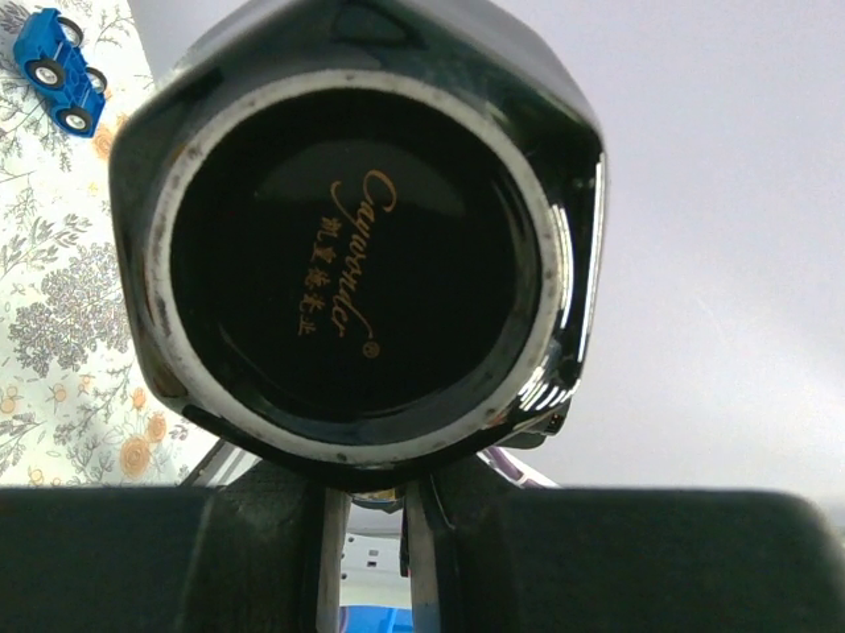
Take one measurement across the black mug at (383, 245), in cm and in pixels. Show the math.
True size ≈ 6.2 cm
Edges: (118, 245), (600, 245)
Size in the image = 600 − 118 = 482 px
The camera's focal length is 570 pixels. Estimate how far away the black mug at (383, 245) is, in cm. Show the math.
Distance from the camera = focal length × true size ÷ size in the image = 570 × 6.2 ÷ 482 = 7.3 cm
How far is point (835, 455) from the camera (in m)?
0.719
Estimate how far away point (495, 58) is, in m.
0.065
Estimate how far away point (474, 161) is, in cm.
6.9
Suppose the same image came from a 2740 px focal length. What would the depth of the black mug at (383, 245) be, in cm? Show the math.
Distance from the camera = focal length × true size ÷ size in the image = 2740 × 6.2 ÷ 482 = 35.2 cm
